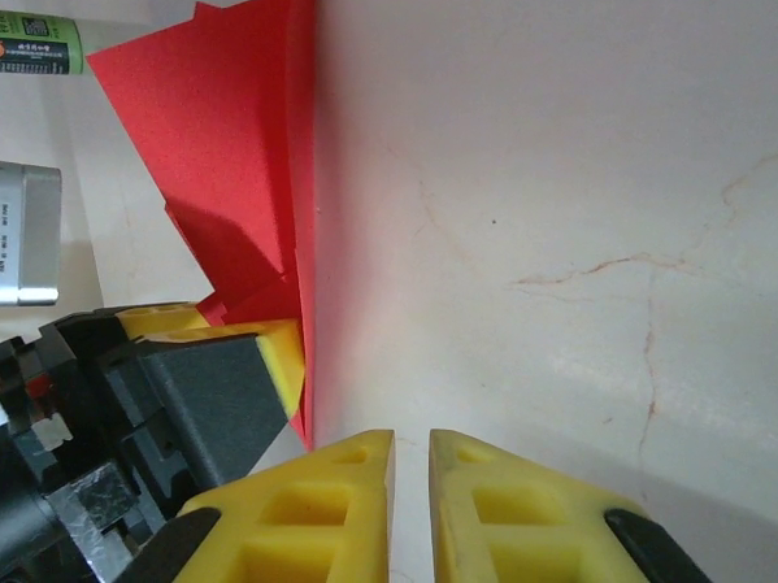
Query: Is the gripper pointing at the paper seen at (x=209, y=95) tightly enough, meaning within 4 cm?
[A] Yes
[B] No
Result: B
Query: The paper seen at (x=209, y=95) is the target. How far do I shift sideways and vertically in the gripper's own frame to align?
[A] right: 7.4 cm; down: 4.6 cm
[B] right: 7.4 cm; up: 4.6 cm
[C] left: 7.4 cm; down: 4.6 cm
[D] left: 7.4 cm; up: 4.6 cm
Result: D
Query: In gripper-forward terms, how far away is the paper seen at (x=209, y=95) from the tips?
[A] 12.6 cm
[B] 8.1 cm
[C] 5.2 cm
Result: A
